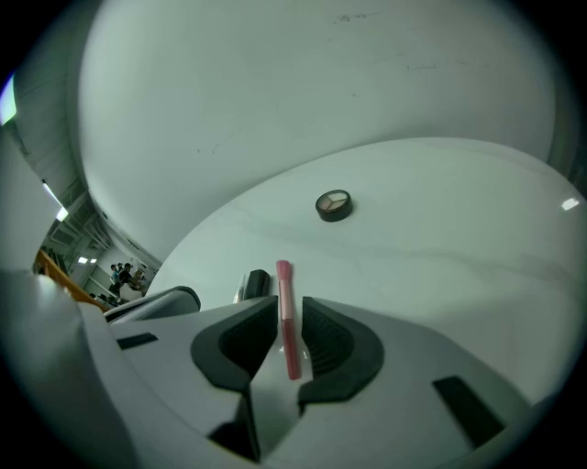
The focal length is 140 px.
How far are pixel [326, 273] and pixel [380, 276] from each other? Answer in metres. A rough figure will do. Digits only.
0.05
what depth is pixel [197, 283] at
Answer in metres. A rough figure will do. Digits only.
0.22
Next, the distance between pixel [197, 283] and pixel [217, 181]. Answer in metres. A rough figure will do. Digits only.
0.41
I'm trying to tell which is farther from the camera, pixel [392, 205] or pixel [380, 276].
pixel [392, 205]
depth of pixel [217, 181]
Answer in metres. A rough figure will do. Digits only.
0.49
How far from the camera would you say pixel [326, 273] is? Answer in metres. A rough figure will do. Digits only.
0.13
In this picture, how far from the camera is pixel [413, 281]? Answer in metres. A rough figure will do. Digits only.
0.09
